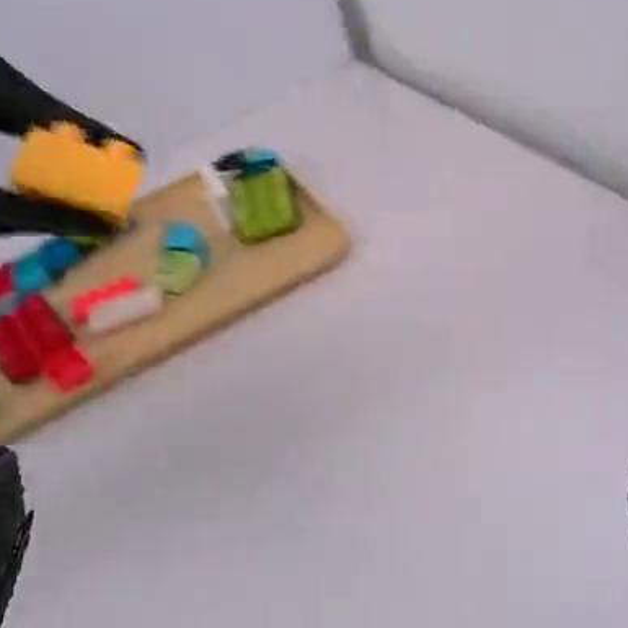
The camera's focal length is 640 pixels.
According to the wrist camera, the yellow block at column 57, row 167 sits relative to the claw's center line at 1.6 cm up.
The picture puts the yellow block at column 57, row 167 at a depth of 17.4 cm.
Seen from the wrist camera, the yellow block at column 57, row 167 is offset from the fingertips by 7.4 cm left.
